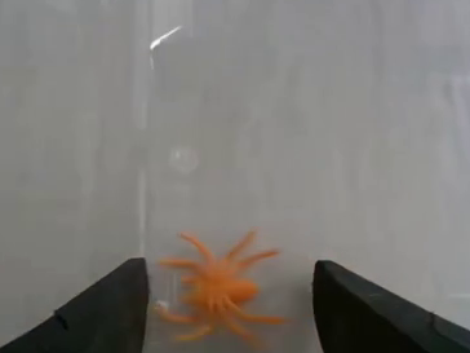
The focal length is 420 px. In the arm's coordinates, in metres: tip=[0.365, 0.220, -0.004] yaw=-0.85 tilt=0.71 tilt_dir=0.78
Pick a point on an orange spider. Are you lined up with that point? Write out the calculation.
Orange spider: pixel (220, 291)
Spot straight below the gripper: (238, 287)
Gap right in the picture ≈ -0.005 m
Gap up in the picture ≈ -0.001 m
Picture right, in the arm's axes = (cos(yaw), sin(yaw)) = (cos(-0.85), sin(-0.85)) = (0.660, -0.751)
Picture up, in the arm's axes = (-sin(yaw), cos(yaw)) = (0.751, 0.660)
Move = gap right · picture right + gap up · picture up = -0.005 · (0.660, -0.751) + (-0.001) · (0.751, 0.660) = (-0.004, 0.003) m
Target = tip + move = (0.365, 0.220) + (-0.004, 0.003) = (0.361, 0.223) m
Length of the move = √((-0.004)² + 0.003²) = 0.005 m
Lined up (within 0.02 m)? 0.005 < 0.02, so yes
